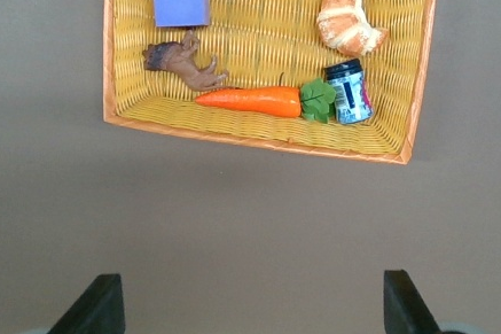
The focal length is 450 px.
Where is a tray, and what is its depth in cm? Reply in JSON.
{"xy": [420, 46], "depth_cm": 54.1}
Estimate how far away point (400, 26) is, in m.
0.568
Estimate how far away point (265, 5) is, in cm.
58.7
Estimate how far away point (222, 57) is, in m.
0.599
